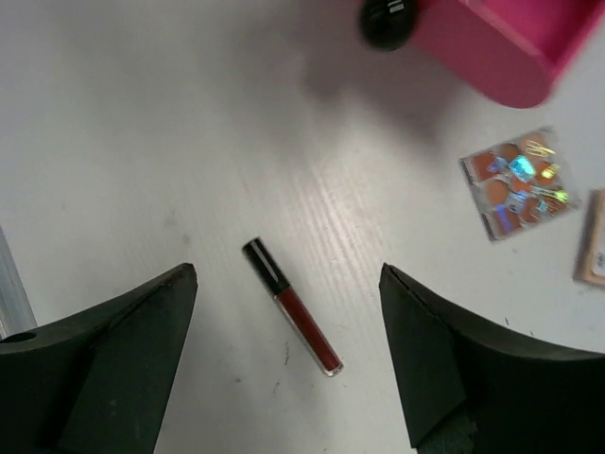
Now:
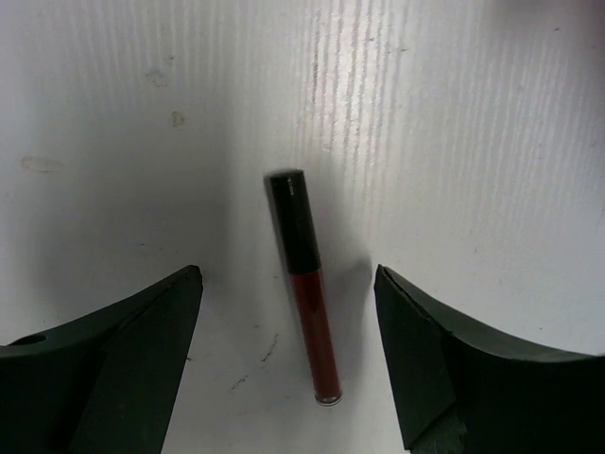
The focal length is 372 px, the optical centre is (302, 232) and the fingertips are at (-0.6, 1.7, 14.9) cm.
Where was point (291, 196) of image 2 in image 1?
[255, 250]
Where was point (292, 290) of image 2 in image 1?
[283, 309]
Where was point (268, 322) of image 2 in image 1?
[278, 336]
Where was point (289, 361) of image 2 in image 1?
[302, 359]
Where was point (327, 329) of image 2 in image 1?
[311, 317]
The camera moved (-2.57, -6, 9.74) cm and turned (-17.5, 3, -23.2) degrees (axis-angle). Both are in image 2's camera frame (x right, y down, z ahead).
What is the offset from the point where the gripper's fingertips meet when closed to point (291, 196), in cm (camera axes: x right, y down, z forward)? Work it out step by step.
Match in image 1: (255, 250)
Lens distortion: small
Corrected for the turn = (255, 250) rotated by (17.5, -3, 23.2) degrees = (253, 112)
Shift in y = 112 - 196 = -84 px
Pixels from centre = 112 - 232 = -120 px
Depth = (focal length * move down - pixels from centre * move ahead) / shift = (372 * (-6) - (-120) * 9.74) / (-84) = (-2232 - (-1168.8)) / (-84) = -1063.2 / (-84) = 12.7 cm
Right of the camera = (x - centre x) * depth / focal length = (291 - 302) * 12.7 / 372 = -0.4 cm
Down from the camera = (y - centre y) * depth / focal length = (196 - 232) * 12.7 / 372 = -1.2 cm
Offset = (right, down, depth) - fingertips = (-0.4, -1.2, 12.7) - (-0.6, 1.7, 14.9) = (0.2, -2.9, -2.2) cm
Between the fingers? no
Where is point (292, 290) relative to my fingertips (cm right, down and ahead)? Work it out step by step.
Match in image 1: (283, 309)
Lens distortion: small
Corrected for the turn = (283, 309) rotated by (17.5, -3, 23.2) degrees = (258, 180)
Shift in y = 180 - 290 = -110 px
Pixels from centre = 180 - 232 = -52 px
Depth = (focal length * move down - pixels from centre * move ahead) / shift = (372 * (-6) - (-52) * 9.74) / (-110) = (-2232 - (-506.48)) / (-110) = -1725.52 / (-110) = 15.7 cm
Right of the camera = (x - centre x) * depth / focal length = (292 - 302) * 15.7 / 372 = -0.4 cm
Down from the camera = (y - centre y) * depth / focal length = (290 - 232) * 15.7 / 372 = 2.4 cm
Offset = (right, down, depth) - fingertips = (-0.4, 2.4, 15.7) - (-0.6, 1.7, 14.9) = (0.2, 0.7, 0.8) cm
Between the fingers? maybe
